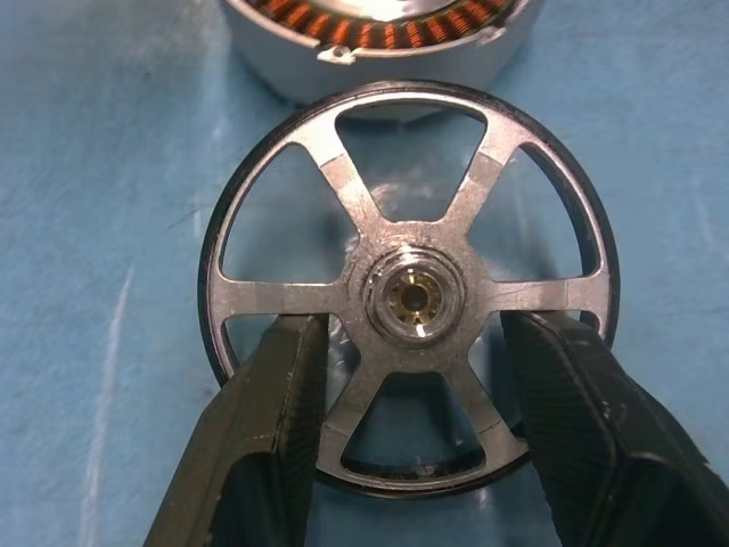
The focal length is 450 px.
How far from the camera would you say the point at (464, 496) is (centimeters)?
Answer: 10.2 centimeters.
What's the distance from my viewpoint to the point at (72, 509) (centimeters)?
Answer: 10.3 centimeters.
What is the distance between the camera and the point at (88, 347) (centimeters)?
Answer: 11.3 centimeters.
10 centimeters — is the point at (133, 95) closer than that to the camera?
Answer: Nope.
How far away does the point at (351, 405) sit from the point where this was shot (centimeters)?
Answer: 9.1 centimeters.
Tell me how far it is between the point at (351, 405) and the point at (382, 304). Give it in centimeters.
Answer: 2.2 centimeters.
